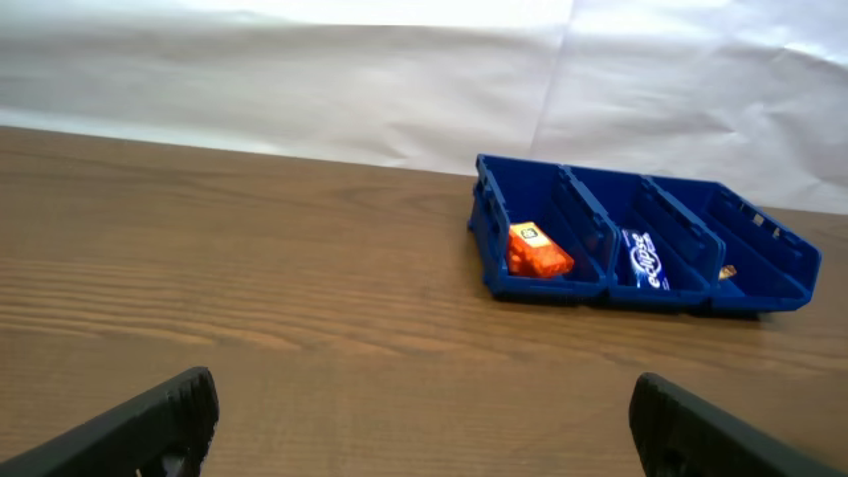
<question>Along the gripper's forward direction, how far do the fingertips have left to the tray at (493, 225) (metres)? Round it. Reply in plain English.</question>
<answer>Projected onto the approach axis, the distance from the fingertips to the tray at (493, 225) comes to 0.30 metres.</answer>
<question>Relative to the gripper, how far over to the left or right is the tray at (493, 225) (metres)? Round it. Reply in plain English.</question>
<answer>The lateral move that lines the hand up with the tray at (493, 225) is 0.05 metres right.</answer>
